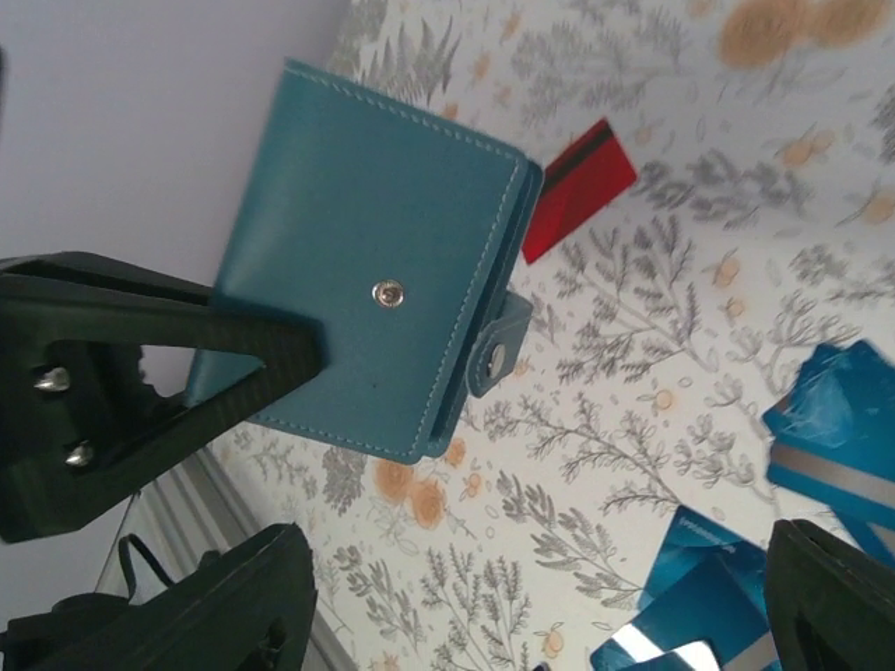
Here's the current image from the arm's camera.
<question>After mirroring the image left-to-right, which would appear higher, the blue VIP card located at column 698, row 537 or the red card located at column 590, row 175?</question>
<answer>the red card</answer>
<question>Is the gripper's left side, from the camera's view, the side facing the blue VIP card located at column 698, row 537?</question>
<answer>no</answer>
